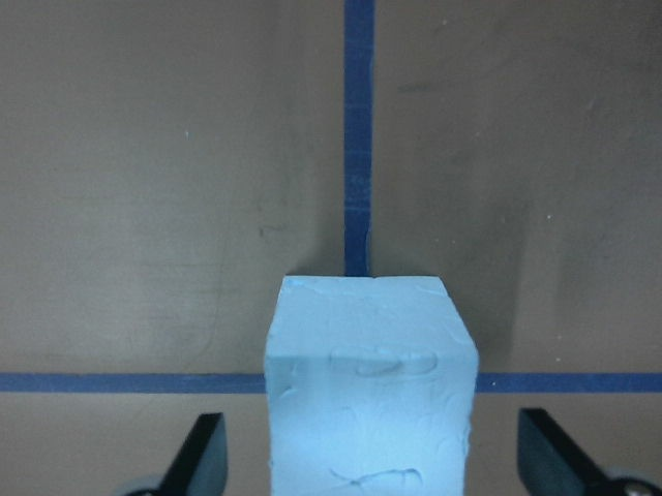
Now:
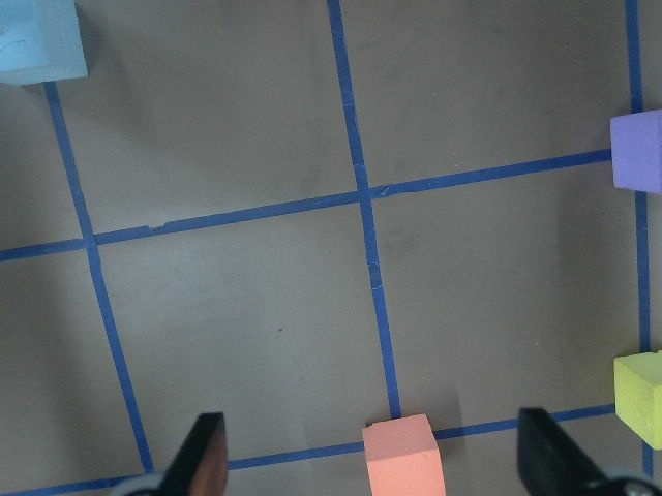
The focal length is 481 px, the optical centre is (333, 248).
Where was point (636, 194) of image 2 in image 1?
out of view
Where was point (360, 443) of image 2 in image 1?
out of view
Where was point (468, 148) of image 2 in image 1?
[595, 328]
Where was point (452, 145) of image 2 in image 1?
[565, 318]
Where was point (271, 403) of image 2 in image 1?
out of view
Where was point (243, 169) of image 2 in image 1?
[109, 297]
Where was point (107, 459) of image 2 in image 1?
out of view
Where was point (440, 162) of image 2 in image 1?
[529, 346]
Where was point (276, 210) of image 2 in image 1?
[175, 382]
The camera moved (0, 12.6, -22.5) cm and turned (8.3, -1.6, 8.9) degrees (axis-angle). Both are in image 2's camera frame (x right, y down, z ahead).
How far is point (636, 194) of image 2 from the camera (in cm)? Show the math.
In image 1: out of view, so can't triangulate
Depth: about 41.2 cm
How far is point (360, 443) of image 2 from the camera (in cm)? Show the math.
In image 1: out of view, so can't triangulate
Depth: about 45.7 cm
